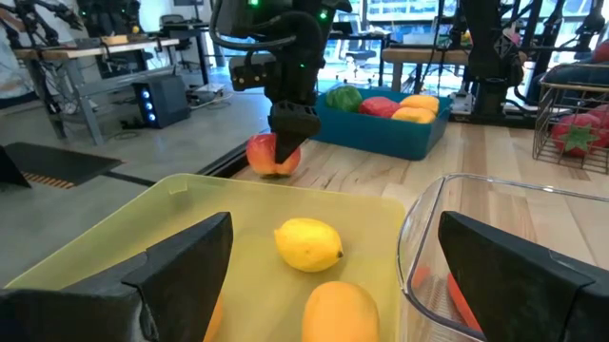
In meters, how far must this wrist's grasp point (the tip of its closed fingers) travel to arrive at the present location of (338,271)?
0.203

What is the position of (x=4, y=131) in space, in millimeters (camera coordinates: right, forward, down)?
(-3315, 3341, -465)

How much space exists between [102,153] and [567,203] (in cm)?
321.8

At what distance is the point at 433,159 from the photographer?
51.0 cm

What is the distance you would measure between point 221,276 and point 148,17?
14.652 feet

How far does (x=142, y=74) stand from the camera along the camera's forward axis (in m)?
3.269

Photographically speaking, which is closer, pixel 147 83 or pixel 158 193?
pixel 158 193

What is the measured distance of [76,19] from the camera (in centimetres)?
284.8

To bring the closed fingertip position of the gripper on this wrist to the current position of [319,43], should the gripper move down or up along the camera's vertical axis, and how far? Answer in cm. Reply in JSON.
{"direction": "up", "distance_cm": 17.2}

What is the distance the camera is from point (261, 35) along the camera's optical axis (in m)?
0.343

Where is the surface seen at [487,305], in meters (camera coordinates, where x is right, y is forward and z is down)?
(0.049, 0.082, 0.036)

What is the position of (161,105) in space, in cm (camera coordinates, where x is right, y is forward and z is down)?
(-155.9, 327.0, -72.8)

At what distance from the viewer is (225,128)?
327.3 centimetres

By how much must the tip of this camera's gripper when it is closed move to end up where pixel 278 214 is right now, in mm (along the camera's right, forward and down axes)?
(-41, 217, 23)

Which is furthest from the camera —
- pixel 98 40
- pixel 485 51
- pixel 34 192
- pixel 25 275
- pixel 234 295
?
pixel 98 40

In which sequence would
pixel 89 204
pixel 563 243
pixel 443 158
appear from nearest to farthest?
pixel 563 243 → pixel 443 158 → pixel 89 204

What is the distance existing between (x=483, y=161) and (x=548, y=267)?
49.1cm

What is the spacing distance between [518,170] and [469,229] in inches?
18.28

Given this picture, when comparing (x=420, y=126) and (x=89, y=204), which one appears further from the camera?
(x=89, y=204)

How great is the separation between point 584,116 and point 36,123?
478.4cm

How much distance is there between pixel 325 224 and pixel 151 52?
403.0 cm

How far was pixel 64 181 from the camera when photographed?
7.509 ft

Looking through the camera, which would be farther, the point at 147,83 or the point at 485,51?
the point at 147,83

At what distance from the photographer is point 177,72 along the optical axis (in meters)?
3.546

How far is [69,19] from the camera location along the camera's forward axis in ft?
9.168

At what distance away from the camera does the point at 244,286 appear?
0.286 metres

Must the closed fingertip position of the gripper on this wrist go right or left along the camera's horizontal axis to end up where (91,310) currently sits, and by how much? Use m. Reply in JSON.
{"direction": "left", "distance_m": 0.043}
